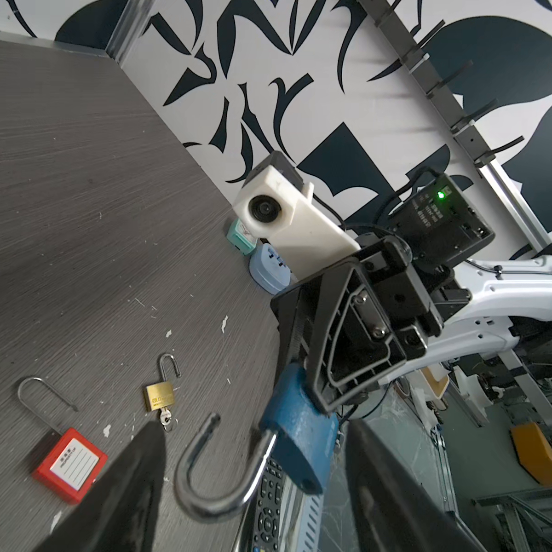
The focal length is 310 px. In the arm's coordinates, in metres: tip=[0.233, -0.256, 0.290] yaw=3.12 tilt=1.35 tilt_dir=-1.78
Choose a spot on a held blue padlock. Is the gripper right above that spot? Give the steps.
Held blue padlock: at (297, 430)
Spot straight below the gripper: (193, 468)
Error right in the image ≈ 0.033 m
Error up in the image ≈ 0.014 m
Image right, in the arm's axes = (cos(yaw), sin(yaw)) = (cos(3.12), sin(3.12)) = (-1.000, 0.022)
Image up, in the arm's axes = (-sin(yaw), cos(yaw)) = (-0.022, -1.000)
Move = error right × image right + error up × image up = 0.033 × (-1.000, 0.022) + 0.014 × (-0.022, -1.000) = (-0.033, -0.013) m
New position = tip + move = (0.233, -0.256) + (-0.033, -0.013) = (0.200, -0.269) m
Distance to move = √((-0.033)² + (-0.013)²) = 0.035 m
Lined up (within 0.02 m)? 0.035 ≥ 0.02, so no
